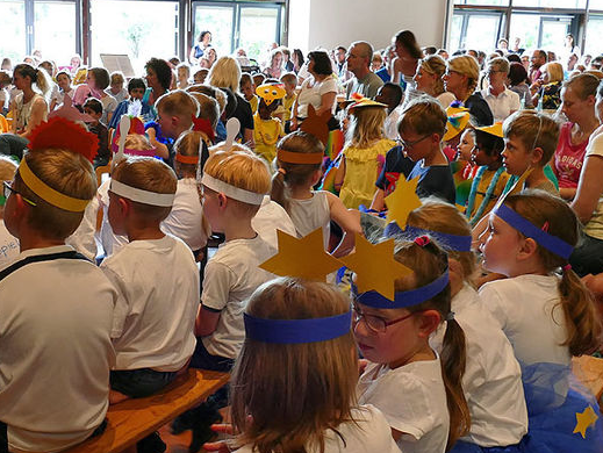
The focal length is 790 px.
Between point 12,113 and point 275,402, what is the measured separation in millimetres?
6500

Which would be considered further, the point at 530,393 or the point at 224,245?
the point at 224,245

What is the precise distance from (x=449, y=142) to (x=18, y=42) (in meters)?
11.3

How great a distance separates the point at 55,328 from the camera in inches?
74.4

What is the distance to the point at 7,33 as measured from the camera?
14.0m

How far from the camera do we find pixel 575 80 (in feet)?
14.3

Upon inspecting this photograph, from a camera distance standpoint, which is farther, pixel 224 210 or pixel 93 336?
pixel 224 210

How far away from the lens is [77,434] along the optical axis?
1.99 m

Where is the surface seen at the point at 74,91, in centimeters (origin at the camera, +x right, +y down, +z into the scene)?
(-206, -123, 710)

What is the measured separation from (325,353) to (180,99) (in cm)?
336

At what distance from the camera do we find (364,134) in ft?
14.5

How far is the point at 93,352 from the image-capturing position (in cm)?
197

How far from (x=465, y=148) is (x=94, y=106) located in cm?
257

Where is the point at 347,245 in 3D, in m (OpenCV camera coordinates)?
(0.20, 0.09, 3.55)

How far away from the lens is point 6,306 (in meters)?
1.84

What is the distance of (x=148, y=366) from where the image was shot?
2353 mm

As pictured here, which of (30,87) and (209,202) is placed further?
(30,87)

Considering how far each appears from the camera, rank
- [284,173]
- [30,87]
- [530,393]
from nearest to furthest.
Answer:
[530,393] → [284,173] → [30,87]

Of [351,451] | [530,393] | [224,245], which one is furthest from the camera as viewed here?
[224,245]

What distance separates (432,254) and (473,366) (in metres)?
0.38

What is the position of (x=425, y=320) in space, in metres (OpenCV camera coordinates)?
(0.28, 0.21, 1.83)

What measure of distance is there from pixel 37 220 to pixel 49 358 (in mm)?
348

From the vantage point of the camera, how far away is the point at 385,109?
4.52 metres
